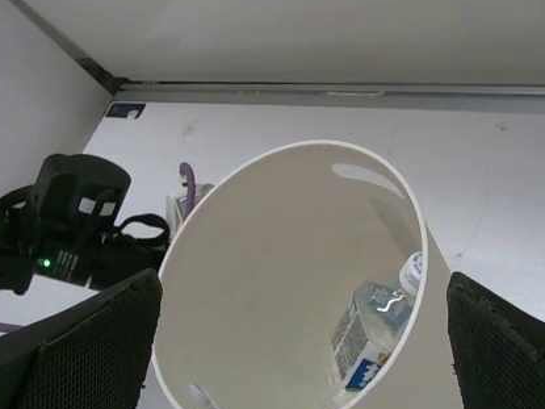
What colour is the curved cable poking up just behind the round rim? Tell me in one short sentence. The cable is purple.
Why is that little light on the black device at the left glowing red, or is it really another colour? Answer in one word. Green
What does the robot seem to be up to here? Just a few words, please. Putting a bottle in a bin
Need depth of the white-label bottle at [363, 342] from the camera. [centimetres] Format: JSON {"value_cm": 36.9}
Looking at this photo, what's the depth of the spot at pixel [250, 58], in centimetres? Format: JSON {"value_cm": 79.9}
quick check: the spot at pixel [510, 76] or the bin at [300, 149] closer to cam? Format: JSON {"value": "bin at [300, 149]"}
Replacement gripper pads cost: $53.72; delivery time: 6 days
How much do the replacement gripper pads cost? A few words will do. $53.72
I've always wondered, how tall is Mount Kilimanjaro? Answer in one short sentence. Mount Kilimanjaro is about 5,895 metres tall.
